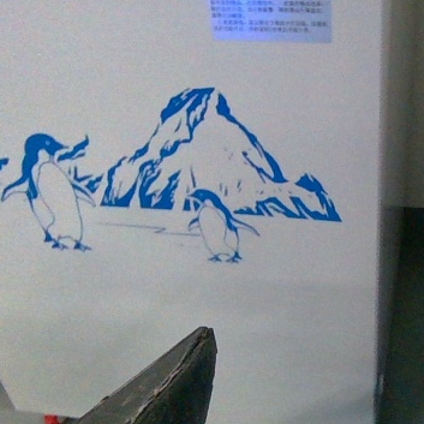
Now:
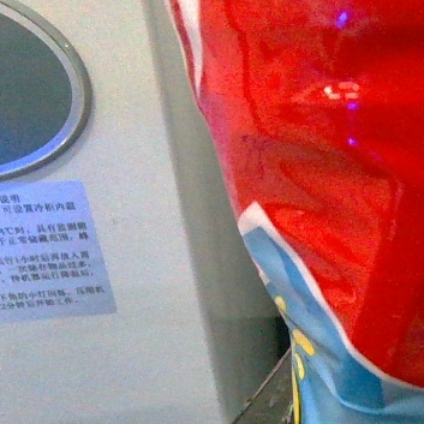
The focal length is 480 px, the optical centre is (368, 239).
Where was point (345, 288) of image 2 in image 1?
out of view
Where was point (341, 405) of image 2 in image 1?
out of view
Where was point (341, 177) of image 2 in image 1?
out of view
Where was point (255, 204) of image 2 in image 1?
out of view
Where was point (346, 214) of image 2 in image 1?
out of view
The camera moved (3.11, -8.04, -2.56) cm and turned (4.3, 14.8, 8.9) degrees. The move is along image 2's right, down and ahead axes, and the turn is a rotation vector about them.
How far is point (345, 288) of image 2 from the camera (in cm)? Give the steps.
Match in image 1: out of view, so can't triangulate
Depth by eye ≈ 6.0 cm
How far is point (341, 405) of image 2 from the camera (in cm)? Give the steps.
Match in image 1: out of view, so can't triangulate
Depth by eye ≈ 6.3 cm
